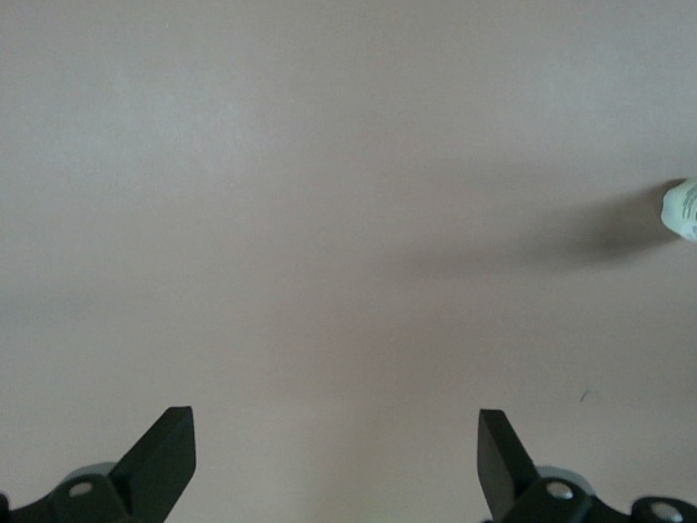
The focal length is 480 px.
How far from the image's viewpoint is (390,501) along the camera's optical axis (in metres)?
0.669

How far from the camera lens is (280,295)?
596 mm

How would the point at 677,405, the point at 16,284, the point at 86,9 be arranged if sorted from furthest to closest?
1. the point at 677,405
2. the point at 16,284
3. the point at 86,9

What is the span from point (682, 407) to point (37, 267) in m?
0.851

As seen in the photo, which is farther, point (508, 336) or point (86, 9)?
point (508, 336)

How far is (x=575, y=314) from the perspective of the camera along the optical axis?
606 millimetres

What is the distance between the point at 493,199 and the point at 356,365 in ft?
0.878

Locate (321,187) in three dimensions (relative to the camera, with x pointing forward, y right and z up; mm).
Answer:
(565, -31, 87)

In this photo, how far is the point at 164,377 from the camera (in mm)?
620

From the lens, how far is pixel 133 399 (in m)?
0.626

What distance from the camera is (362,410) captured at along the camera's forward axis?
0.634m

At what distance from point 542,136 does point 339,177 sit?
9.56 inches

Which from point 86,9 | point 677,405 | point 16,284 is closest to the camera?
point 86,9

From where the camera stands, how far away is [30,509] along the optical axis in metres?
0.111

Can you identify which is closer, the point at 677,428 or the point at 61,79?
the point at 61,79

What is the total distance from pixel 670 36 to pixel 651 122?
0.095 m

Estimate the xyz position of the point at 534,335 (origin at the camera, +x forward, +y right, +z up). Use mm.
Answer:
(613, 240, -95)

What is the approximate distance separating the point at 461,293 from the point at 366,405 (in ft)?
0.630

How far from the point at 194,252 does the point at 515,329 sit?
41.0 centimetres

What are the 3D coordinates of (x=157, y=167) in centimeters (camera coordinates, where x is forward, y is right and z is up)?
(55.8, -21.9, 10.8)

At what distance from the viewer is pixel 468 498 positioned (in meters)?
0.670

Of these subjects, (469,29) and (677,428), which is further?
(677,428)

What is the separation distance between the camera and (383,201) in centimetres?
57.0
